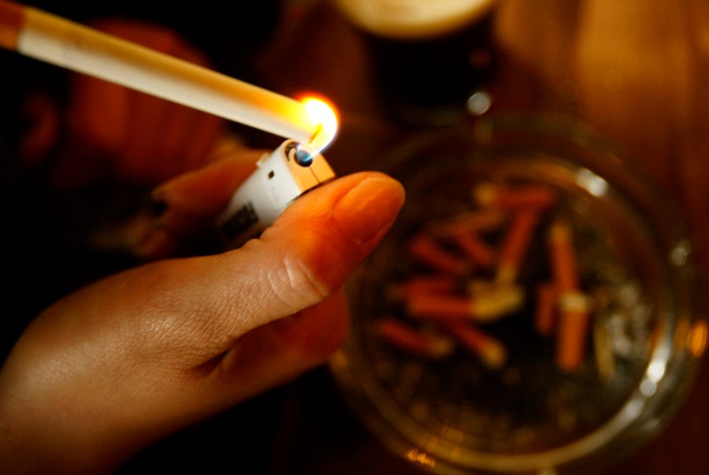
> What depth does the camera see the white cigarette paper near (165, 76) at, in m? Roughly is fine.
0.13 meters
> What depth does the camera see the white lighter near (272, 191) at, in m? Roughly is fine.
0.16 meters
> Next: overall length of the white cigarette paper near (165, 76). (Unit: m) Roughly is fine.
0.06 meters
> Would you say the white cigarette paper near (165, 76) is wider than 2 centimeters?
No
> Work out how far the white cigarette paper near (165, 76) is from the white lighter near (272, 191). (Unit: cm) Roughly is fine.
4 centimeters
